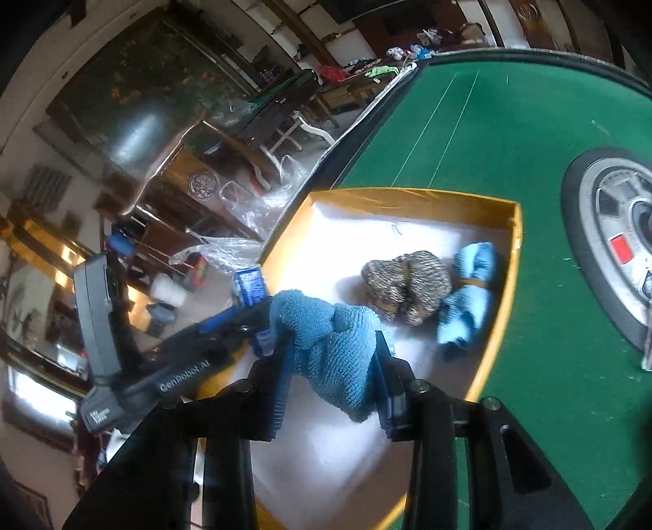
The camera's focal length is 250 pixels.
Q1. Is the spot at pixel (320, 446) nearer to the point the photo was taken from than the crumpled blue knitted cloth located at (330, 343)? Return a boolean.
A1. False

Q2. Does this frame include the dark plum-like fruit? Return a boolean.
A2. False

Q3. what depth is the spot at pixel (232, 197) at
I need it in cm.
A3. 69.6

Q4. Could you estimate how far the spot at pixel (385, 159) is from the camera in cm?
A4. 29.3

